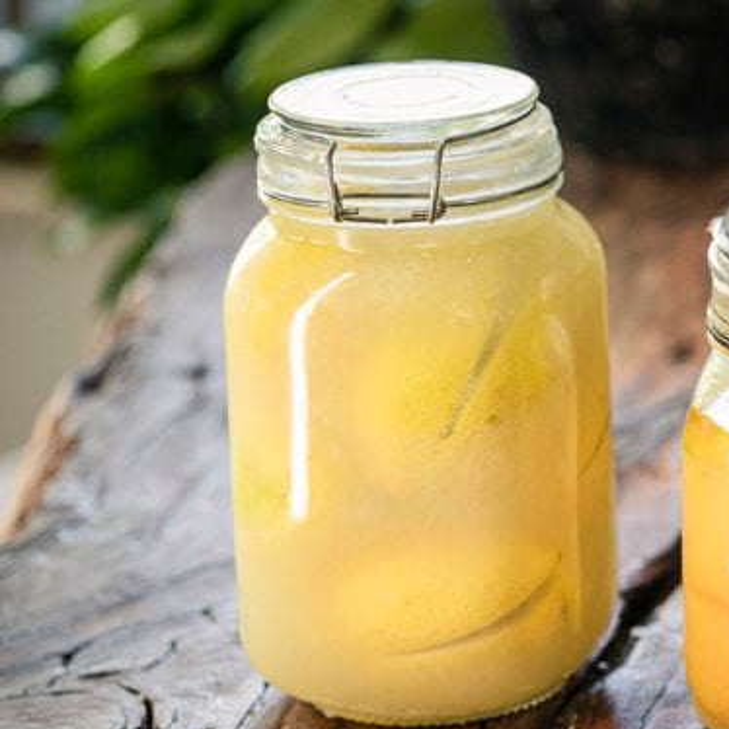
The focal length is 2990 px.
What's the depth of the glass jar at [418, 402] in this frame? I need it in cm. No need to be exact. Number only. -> 92
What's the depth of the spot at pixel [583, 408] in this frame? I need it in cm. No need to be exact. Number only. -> 96
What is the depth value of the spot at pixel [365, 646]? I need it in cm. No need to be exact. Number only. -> 95
